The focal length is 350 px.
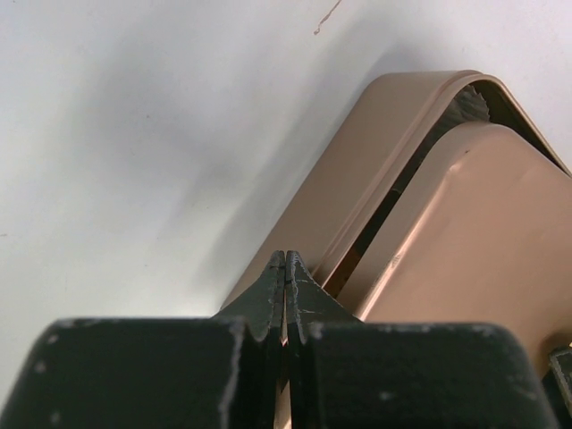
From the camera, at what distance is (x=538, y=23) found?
208 mm

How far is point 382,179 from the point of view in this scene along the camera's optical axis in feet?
0.451

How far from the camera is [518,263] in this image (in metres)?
0.167

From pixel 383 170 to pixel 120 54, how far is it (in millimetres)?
116

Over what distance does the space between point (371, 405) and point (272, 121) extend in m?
0.156

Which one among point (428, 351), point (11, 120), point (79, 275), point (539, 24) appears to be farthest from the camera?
point (539, 24)

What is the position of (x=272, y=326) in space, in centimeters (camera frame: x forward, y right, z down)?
(7.2, -0.4, 2.3)

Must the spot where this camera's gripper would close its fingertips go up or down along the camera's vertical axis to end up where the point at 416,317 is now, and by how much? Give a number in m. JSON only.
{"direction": "down", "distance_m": 0.026}

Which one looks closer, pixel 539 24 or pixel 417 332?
pixel 417 332

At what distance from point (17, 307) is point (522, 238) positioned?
23.5cm

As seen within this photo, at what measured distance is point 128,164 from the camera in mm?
155

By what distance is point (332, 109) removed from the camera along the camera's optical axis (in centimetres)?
18.1

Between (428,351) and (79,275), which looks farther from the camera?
(79,275)

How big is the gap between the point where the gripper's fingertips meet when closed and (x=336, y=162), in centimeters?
5.4

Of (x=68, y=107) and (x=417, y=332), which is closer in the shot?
(x=417, y=332)

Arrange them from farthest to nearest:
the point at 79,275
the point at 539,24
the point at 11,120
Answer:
the point at 539,24, the point at 79,275, the point at 11,120

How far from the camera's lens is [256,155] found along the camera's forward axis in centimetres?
17.5

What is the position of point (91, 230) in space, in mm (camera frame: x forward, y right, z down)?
(159, -91, 6)

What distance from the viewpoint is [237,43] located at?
0.505 ft

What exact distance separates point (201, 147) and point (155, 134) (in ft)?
0.068

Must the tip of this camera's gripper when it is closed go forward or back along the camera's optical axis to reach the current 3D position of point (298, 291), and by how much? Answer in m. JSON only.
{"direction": "back", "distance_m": 0.053}

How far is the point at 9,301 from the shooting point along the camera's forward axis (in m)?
0.157

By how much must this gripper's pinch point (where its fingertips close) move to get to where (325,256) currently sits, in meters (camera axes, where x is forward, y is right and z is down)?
(-0.011, 0.016, -0.002)

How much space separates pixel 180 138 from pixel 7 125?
0.212 ft

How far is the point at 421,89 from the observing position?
14.3 cm

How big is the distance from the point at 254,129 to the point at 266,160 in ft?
0.056

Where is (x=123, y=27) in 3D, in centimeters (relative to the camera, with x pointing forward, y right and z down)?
(13.7, -6.6, -7.5)
